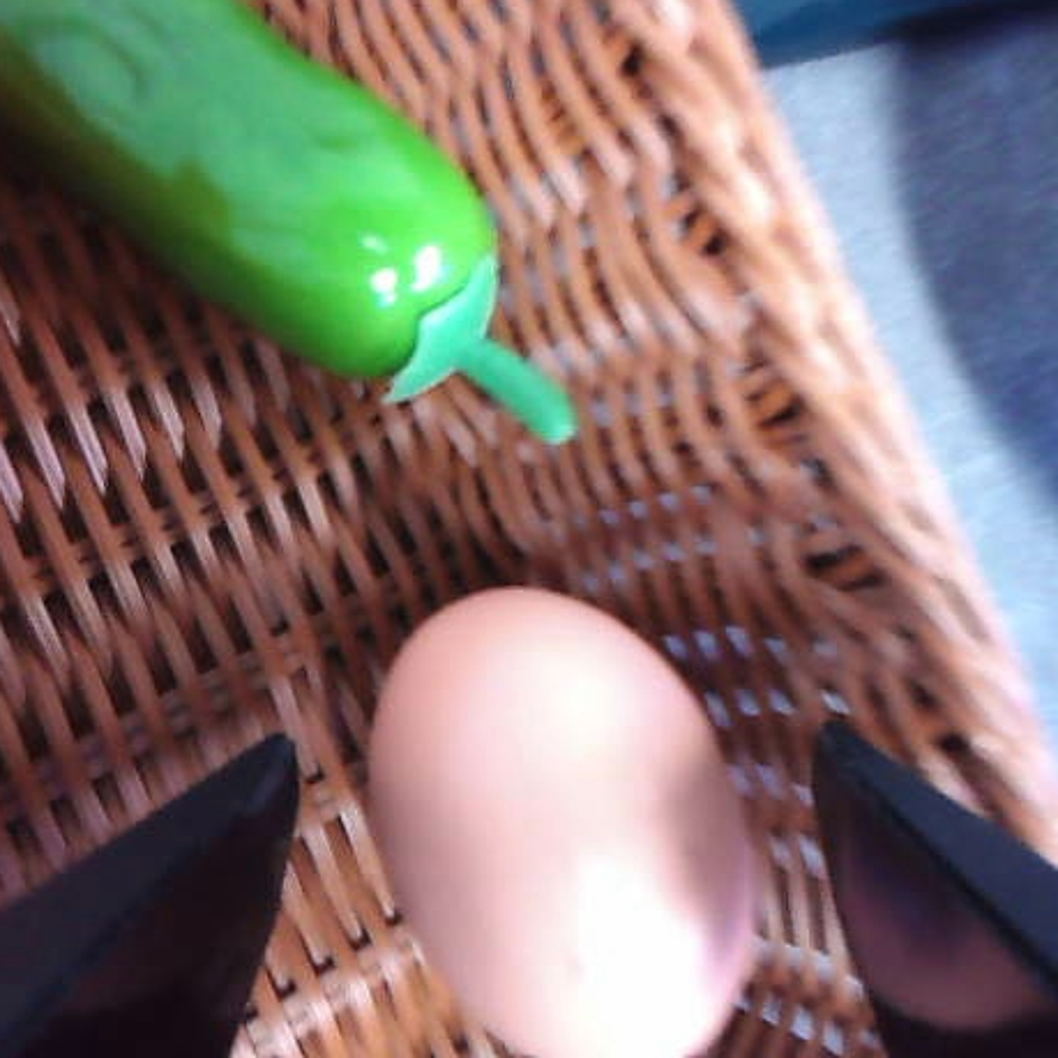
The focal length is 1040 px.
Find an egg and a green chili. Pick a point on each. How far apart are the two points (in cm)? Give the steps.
Egg: at (558, 817), depth ~ 11.8 cm
Green chili: at (303, 206), depth ~ 11.7 cm
Offset across the image ~ 7.4 cm
Depth offset = 11.8 - 11.7 = 0.1 cm
Distance = sqrt(offset across the image**2 + depth offset**2) = sqrt(7.4**2 + 0.1**2) = 7.4 cm
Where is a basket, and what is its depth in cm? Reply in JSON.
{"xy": [185, 538], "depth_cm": 14.2}
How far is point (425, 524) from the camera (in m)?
0.155
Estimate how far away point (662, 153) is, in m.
0.121
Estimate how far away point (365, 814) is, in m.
0.151
